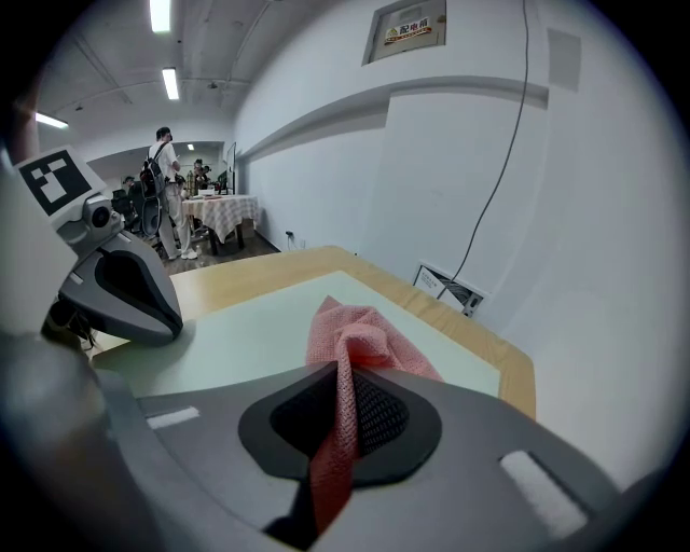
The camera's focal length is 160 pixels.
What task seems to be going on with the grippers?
Handling a pink cloth
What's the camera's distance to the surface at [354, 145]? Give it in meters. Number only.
0.831
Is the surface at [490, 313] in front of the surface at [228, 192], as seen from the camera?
Yes.
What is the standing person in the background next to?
A table with a checkered tablecloth
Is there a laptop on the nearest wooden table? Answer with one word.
No
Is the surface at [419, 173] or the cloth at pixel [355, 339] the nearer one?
cloth at pixel [355, 339]
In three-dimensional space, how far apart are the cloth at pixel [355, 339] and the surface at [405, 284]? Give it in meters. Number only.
0.297
